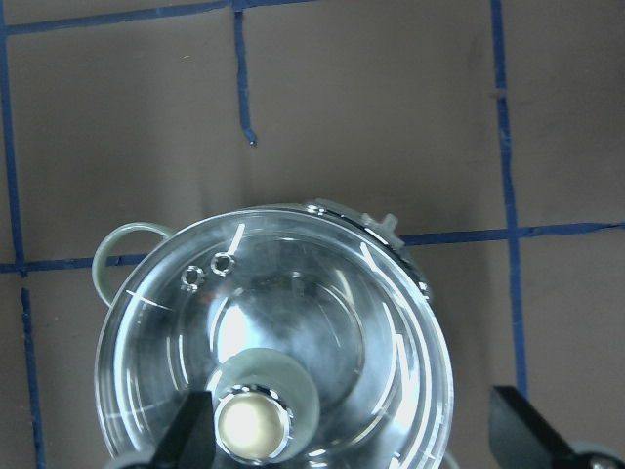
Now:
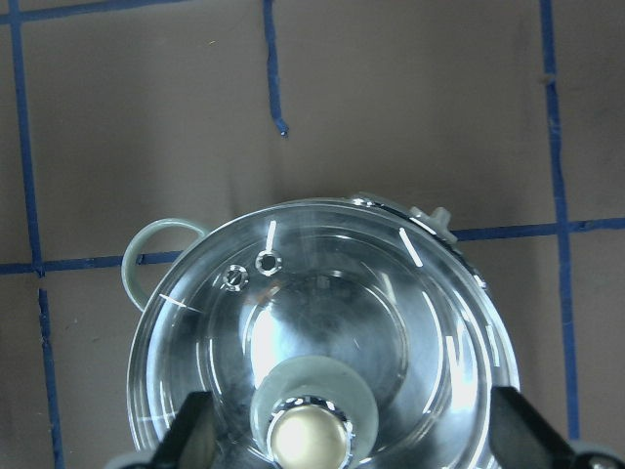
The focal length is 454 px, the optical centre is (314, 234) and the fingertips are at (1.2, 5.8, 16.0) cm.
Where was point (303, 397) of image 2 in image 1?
[249, 385]
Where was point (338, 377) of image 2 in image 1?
[283, 369]
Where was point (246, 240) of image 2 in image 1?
[206, 243]
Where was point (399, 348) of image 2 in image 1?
[356, 345]
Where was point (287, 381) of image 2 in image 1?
[238, 371]
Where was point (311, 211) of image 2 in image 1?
[263, 217]
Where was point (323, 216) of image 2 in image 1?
[276, 221]
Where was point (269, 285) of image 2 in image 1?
[229, 285]
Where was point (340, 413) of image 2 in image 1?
[281, 401]
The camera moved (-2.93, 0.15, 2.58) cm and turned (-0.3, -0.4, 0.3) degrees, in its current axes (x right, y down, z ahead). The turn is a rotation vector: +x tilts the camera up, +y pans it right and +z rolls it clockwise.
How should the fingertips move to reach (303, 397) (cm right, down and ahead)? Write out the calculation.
Same point in image 1: (249, 385)
Lens distortion: small
Corrected for the turn = (249, 385) rotated by (0.3, 0.4, -0.3) degrees = (253, 383)
Disparity in x = 253 - 303 = -50 px
Pixels from centre = 253 - 314 = -61 px
Depth = (focal length * move right - pixels from centre * move ahead) / disparity = (454 * (-2.93) - (-61) * 2.58) / (-50) = (-1330.22 - (-157.38)) / (-50) = -1172.84 / (-50) = 23.5 cm
Right of the camera = (x - centre x) * depth / focal length = (303 - 314) * 23.5 / 454 = -0.6 cm
Down from the camera = (y - centre y) * depth / focal length = (397 - 234) * 23.5 / 454 = 8.4 cm
From the fingertips = (right, down, depth) - fingertips = (-0.6, 8.4, 23.5) - (1.2, 5.8, 16.0) = (-1.8, 2.6, 7.5) cm
Between the fingers? no
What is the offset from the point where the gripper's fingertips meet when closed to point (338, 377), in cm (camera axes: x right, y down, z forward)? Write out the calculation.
Same point in image 1: (283, 369)
Lens distortion: small
Corrected for the turn = (283, 369) rotated by (0.3, 0.4, -0.3) degrees = (287, 367)
Disparity in x = 287 - 338 = -51 px
Pixels from centre = 287 - 314 = -27 px
Depth = (focal length * move right - pixels from centre * move ahead) / disparity = (454 * (-2.93) - (-27) * 2.58) / (-51) = (-1330.22 - (-69.66)) / (-51) = -1260.56 / (-51) = 24.7 cm
Right of the camera = (x - centre x) * depth / focal length = (338 - 314) * 24.7 / 454 = 1.3 cm
Down from the camera = (y - centre y) * depth / focal length = (377 - 234) * 24.7 / 454 = 7.8 cm
From the fingertips = (right, down, depth) - fingertips = (1.3, 7.8, 24.7) - (1.2, 5.8, 16.0) = (0.1, 2.0, 8.7) cm
Between the fingers? no
